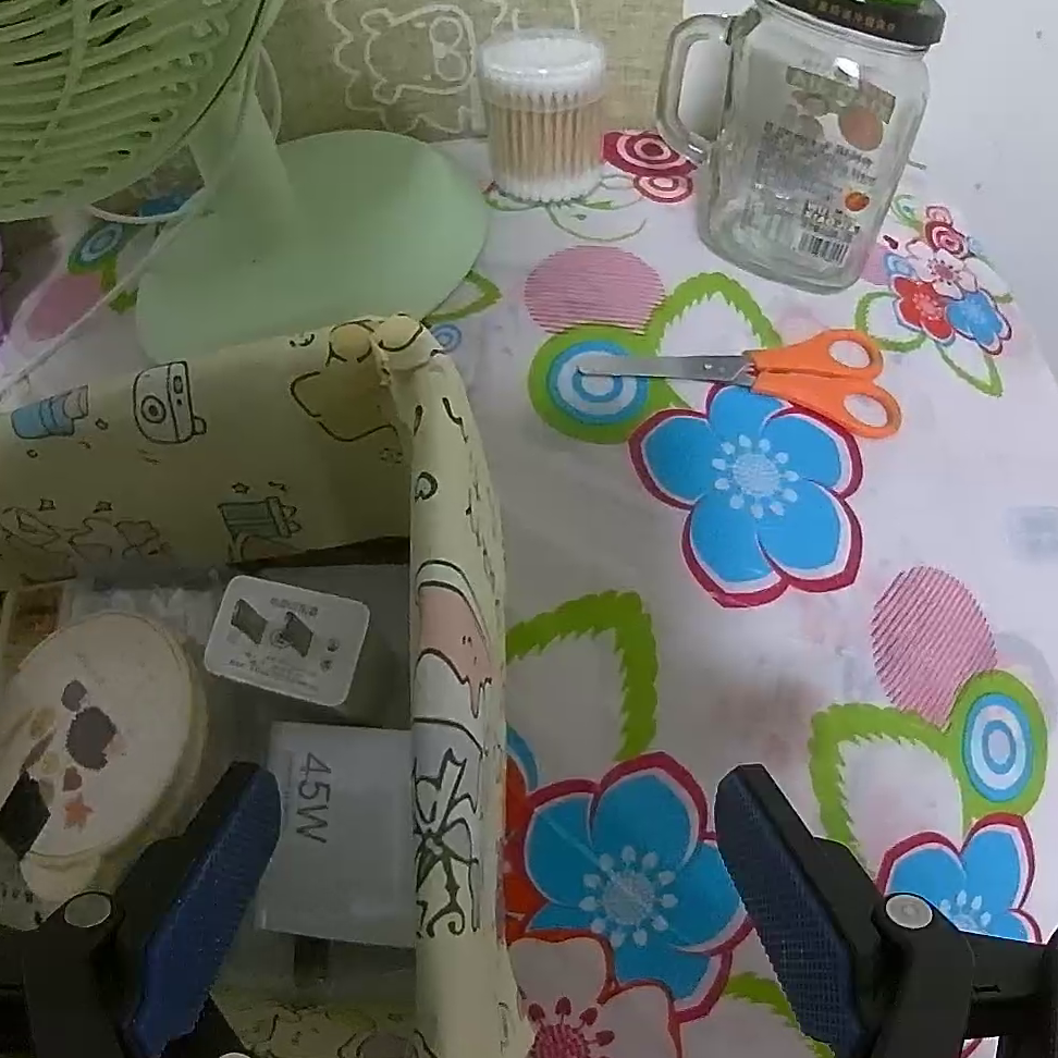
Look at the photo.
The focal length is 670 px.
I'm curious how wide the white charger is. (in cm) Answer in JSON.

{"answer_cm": 2.7}

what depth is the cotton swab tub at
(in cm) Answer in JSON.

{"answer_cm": 23.1}

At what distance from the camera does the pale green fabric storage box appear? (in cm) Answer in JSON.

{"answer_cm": 11.4}

